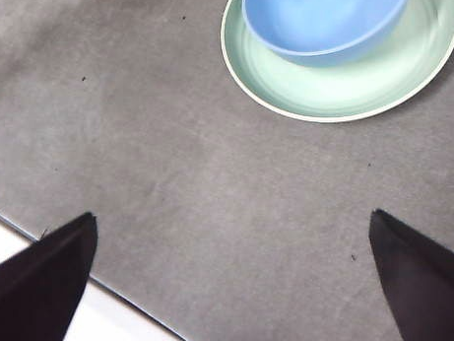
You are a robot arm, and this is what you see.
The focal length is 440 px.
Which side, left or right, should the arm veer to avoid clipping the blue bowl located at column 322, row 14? left
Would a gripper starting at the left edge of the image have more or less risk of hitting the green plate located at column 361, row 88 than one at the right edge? less
